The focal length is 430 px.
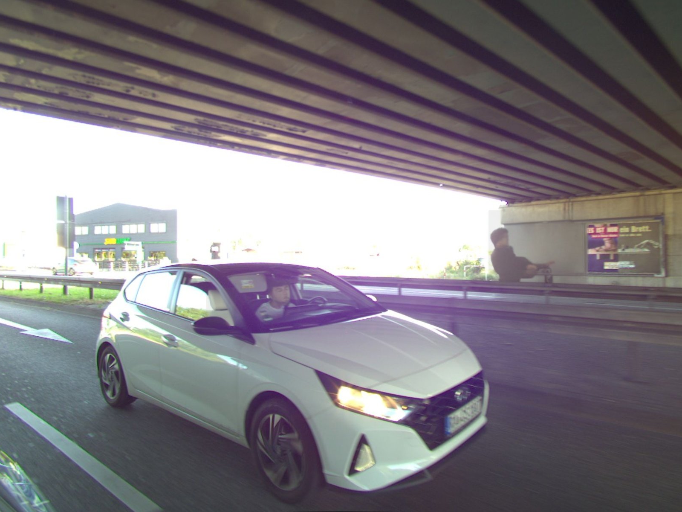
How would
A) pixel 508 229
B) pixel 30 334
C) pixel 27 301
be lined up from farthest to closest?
1. pixel 508 229
2. pixel 27 301
3. pixel 30 334

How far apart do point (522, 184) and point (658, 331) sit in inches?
714

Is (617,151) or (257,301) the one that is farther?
(617,151)

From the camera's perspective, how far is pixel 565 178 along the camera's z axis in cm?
1903

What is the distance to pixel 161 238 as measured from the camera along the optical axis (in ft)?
173

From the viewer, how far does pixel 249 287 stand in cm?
397

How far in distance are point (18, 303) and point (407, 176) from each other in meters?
15.1

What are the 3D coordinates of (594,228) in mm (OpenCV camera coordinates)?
(13290, -1418, 22171)

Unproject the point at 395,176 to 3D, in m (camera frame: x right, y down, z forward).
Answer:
(2.44, -3.49, 19.09)

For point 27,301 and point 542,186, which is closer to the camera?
point 27,301

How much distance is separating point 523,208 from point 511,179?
233 inches

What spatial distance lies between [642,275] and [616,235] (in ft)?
7.33

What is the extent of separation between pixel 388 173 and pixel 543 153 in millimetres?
5870

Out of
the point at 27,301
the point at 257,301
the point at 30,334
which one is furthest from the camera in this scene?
the point at 27,301

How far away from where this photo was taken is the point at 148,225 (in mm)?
53079

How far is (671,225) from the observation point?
2013 centimetres

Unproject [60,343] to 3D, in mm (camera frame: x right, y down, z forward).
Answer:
(-5000, 1523, 7627)

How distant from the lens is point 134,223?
53.7 meters

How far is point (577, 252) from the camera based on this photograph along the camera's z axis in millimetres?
22699

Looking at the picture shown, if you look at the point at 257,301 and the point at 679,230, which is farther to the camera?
the point at 679,230

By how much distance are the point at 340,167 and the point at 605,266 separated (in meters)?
15.1

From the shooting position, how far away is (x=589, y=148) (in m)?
15.4

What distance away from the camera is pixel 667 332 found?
3898 mm
